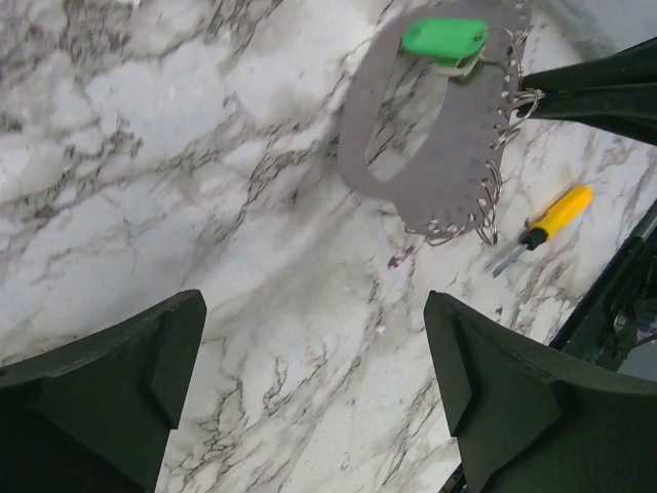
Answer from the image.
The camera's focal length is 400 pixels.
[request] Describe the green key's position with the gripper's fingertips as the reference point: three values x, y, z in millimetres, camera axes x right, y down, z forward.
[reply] (65, -127, 55)
